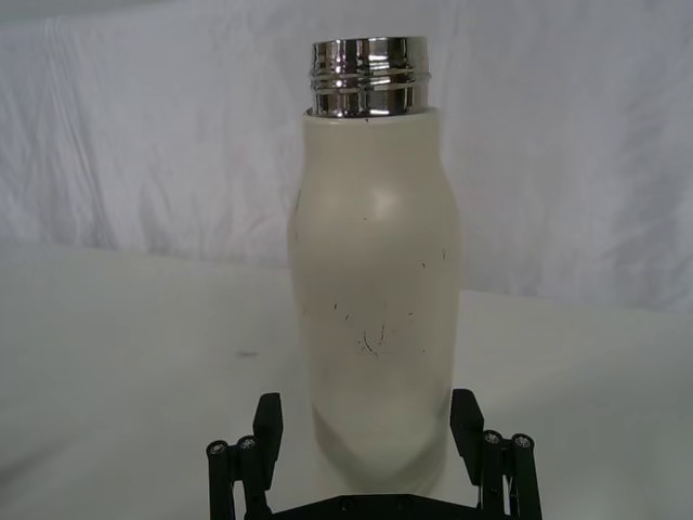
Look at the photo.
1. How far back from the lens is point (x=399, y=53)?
12.1 centimeters.
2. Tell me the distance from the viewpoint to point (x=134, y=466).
26.8 centimeters.
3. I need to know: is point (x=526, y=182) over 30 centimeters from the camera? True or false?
True.
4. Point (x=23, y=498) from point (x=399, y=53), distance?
31.6 centimeters.
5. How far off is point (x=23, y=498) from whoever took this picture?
25.2 centimeters.
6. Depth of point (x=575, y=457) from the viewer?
25.6 centimeters.
